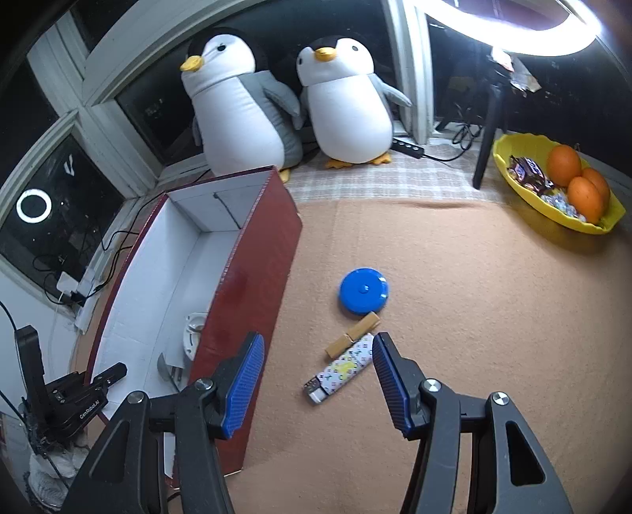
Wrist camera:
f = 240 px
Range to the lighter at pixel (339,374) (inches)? 8.3 in.
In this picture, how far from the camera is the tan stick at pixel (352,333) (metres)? 0.225 m.
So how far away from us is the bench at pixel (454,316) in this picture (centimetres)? 21.7 cm.
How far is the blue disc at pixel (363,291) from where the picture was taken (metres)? 0.243 m.
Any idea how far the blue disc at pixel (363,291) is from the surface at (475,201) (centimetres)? 21.2 cm.
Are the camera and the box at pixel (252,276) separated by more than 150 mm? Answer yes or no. Yes.
